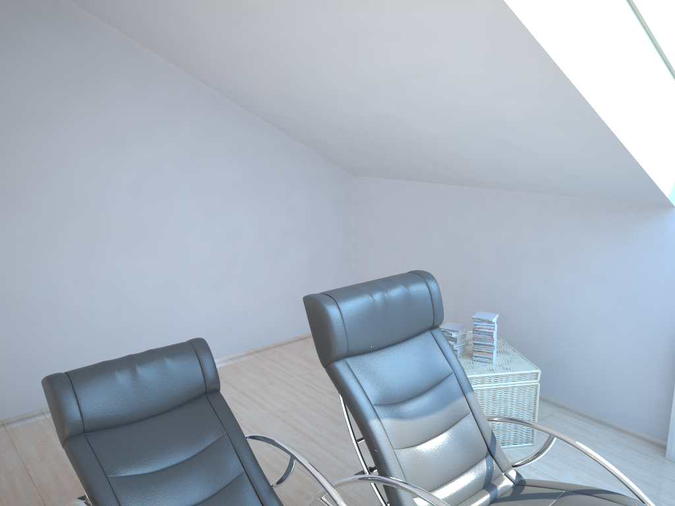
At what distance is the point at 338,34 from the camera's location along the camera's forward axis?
2870mm

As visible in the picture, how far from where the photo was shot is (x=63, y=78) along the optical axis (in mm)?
3873

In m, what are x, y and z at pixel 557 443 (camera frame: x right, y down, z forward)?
(1.40, 1.21, 3.71)

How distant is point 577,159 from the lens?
327cm

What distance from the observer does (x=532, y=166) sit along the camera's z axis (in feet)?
11.9

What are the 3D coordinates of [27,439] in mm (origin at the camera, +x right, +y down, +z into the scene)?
(-2020, 1213, 3807)

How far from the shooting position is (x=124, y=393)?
8.48 ft

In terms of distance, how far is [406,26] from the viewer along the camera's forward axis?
2554mm

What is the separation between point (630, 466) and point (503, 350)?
3.23 ft

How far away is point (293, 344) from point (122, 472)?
305 cm

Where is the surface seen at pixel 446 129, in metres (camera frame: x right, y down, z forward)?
(0.66, -0.75, 3.55)

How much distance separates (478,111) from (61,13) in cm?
276

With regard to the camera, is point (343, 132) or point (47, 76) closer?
point (47, 76)

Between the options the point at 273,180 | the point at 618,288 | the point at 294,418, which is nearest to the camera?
the point at 618,288

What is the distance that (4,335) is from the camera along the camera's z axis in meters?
3.90

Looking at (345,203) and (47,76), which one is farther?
(345,203)

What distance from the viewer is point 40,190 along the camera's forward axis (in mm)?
3897

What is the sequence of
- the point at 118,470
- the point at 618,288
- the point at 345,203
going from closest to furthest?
the point at 118,470 < the point at 618,288 < the point at 345,203

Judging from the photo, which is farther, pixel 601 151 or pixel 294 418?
pixel 294 418

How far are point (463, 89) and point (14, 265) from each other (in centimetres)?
306

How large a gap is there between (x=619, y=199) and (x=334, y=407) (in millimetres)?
2354

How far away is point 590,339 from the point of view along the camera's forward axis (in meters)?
3.93

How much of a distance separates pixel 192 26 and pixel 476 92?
1.73 meters
